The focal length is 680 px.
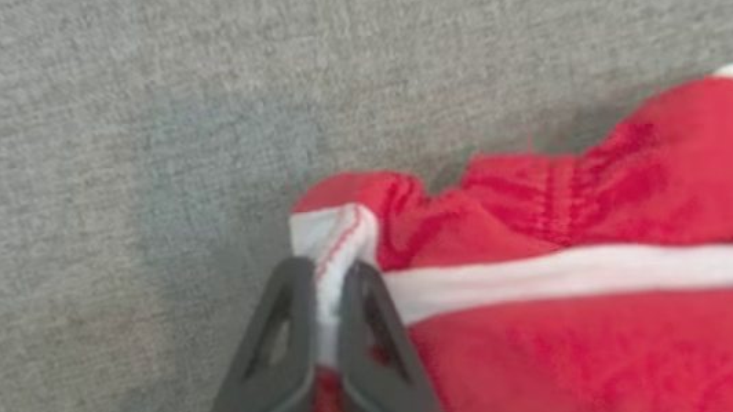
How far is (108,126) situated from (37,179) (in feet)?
0.052

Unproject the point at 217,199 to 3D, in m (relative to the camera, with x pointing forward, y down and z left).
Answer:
(0.121, -0.001, 0.027)

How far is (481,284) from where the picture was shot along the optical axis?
0.105m

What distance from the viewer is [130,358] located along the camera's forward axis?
0.400 feet

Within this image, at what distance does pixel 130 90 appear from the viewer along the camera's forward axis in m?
0.116

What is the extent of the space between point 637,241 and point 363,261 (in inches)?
1.68

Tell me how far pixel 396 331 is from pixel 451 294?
2.0cm

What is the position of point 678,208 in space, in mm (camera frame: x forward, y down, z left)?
(107, 1, -48)

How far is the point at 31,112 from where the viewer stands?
0.114 meters

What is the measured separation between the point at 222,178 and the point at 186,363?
0.118ft

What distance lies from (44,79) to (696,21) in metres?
0.120

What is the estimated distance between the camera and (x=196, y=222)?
121mm

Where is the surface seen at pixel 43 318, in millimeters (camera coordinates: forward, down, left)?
(118, 21, 59)

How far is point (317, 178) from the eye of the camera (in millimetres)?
124

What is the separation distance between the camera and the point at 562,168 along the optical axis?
0.112 metres

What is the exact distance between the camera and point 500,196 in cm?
11.3

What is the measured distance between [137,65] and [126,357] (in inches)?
2.11

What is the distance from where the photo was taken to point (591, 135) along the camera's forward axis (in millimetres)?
132
